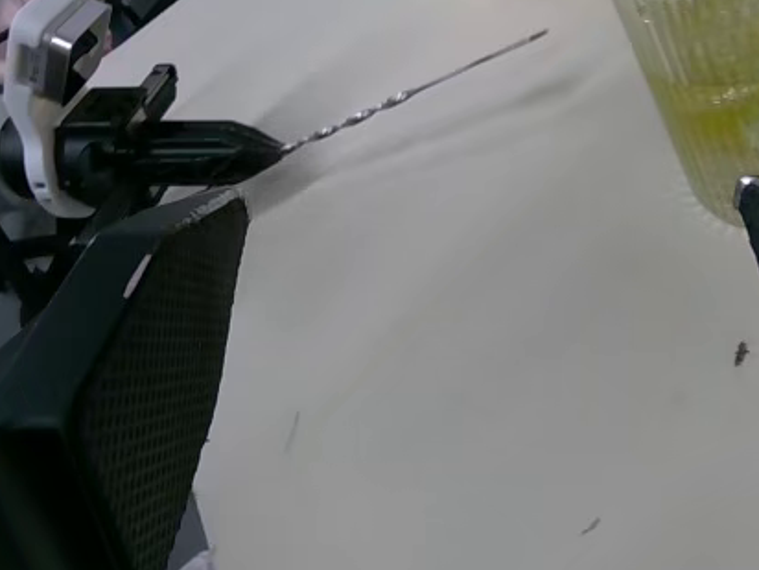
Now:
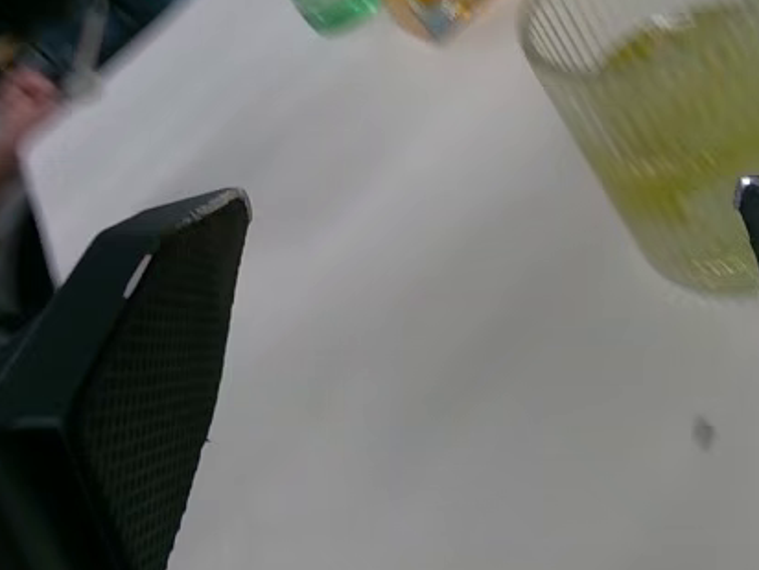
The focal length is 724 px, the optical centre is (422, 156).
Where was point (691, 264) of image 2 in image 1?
hidden
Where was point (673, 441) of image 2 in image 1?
[712, 360]
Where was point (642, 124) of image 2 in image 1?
[713, 49]
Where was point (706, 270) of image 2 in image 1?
hidden
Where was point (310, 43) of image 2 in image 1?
out of view
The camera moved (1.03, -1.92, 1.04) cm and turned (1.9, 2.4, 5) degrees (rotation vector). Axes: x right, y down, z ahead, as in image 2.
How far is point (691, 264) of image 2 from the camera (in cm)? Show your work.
In image 1: hidden, so can't triangulate
Estimated depth ≈ 21.4 cm
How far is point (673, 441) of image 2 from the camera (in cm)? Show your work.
In image 1: (712, 360)
Lens distortion: small
Without the rotation = (712, 360) rotated by (-1.9, -2.4, -5) degrees = (697, 358)
Parallax in y = 358 - 441 = -83 px
Pixels from centre = 358 - 156 = 202 px
Depth = (focal length · move down - pixels from centre · move ahead) / parallax = (724 · (-1.92) - 202 · 1.04) / (-83) = (-1390.08 - 210.08) / (-83) = -1600.16 / (-83) = 19.3 cm
